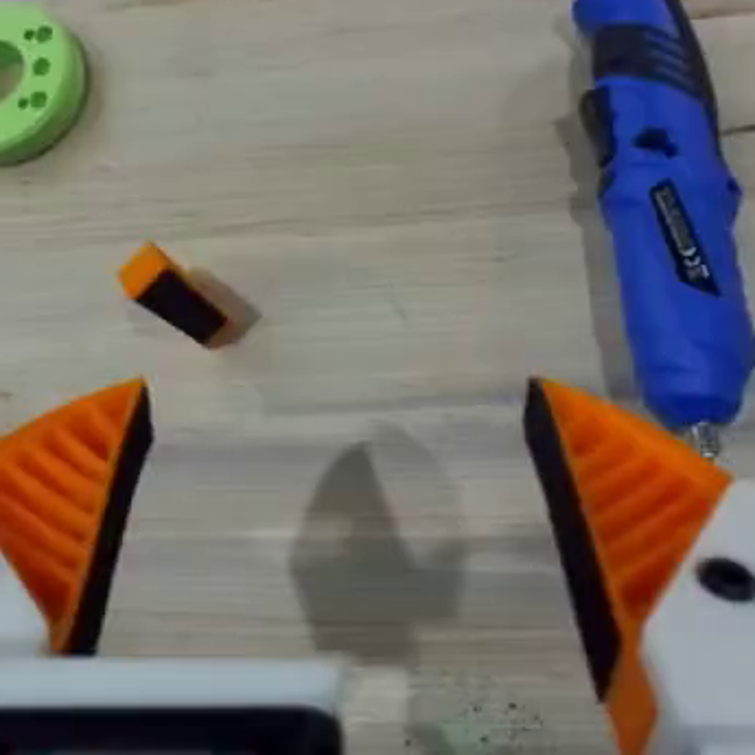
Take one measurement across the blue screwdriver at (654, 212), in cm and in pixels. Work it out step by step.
Physical size: about 5.3 cm
Edge pixels: (605, 222), (738, 196)
Apparent size = sqrt((738 - 605)^2 + (222 - 196)^2) = 136 px
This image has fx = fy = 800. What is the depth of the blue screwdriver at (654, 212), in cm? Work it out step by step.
Depth = focal length * physical size / apparent size = 800 * 5.3 / 136 = 31.2 cm
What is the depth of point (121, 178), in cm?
41.6
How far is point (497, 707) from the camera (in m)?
0.332
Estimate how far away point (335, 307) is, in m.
0.380
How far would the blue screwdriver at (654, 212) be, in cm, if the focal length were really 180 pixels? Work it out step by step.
Depth = focal length * physical size / apparent size = 180 * 5.3 / 136 = 7.0 cm
